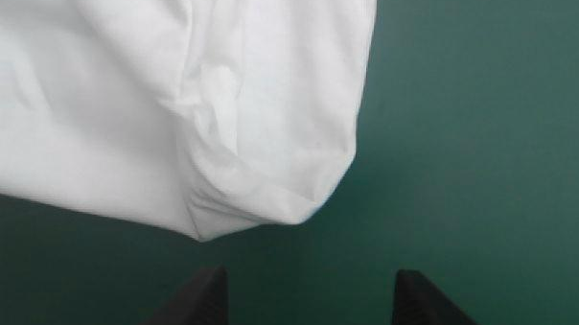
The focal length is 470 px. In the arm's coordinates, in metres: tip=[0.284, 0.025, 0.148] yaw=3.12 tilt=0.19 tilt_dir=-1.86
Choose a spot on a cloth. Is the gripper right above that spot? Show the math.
Cloth: pixel (171, 60)
Going straight down, the gripper lands at: (300, 228)
Gap right in the picture ≈ -0.045 m
Gap up in the picture ≈ 0.063 m
Picture right, in the arm's axes = (cos(yaw), sin(yaw)) = (cos(3.12), sin(3.12)) = (-1.000, 0.022)
Picture up, in the arm's axes = (-sin(yaw), cos(yaw)) = (-0.022, -1.000)
Move = gap right · picture right + gap up · picture up = -0.045 · (-1.000, 0.022) + 0.063 · (-0.022, -1.000) = (0.044, -0.064) m
Target = tip + move = (0.284, 0.025) + (0.044, -0.064) = (0.328, -0.039) m
Distance to move = √(0.044² + (-0.064)²) = 0.078 m
Lined up (within 0.02 m)? 0.078 ≥ 0.02, so no
